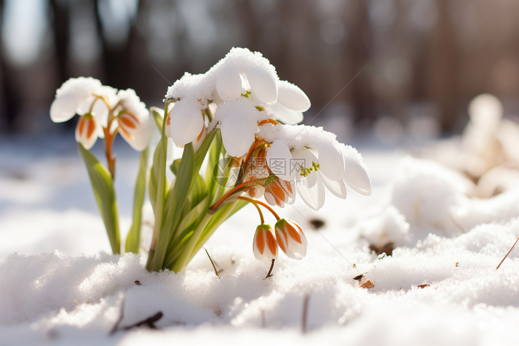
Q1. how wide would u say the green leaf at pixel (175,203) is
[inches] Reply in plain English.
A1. The true width of the green leaf at pixel (175,203) is 0.4 inches.

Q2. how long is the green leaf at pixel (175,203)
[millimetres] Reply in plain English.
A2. Measured along its longest side, the green leaf at pixel (175,203) is about 74 millimetres.

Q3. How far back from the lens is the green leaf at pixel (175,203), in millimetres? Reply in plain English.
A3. From the viewpoint of this photo, the green leaf at pixel (175,203) is 307 millimetres away.

